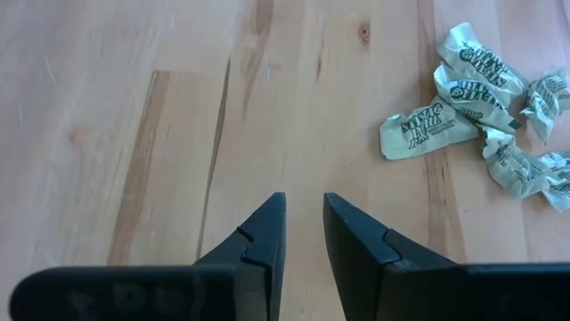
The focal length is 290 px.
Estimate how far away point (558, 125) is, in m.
0.176
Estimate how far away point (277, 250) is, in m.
0.068
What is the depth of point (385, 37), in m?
0.187
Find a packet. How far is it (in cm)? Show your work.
Location: (436, 127)
Endpoints: (419, 108), (432, 150)
Size in the image = √((432 - 419)² + (150 - 108)²) = 44 px
Real size ≈ 2.5 cm
Distance from the camera = focal length × real size / size in the image = 290 × 2.5 / 44 = 16.5 cm
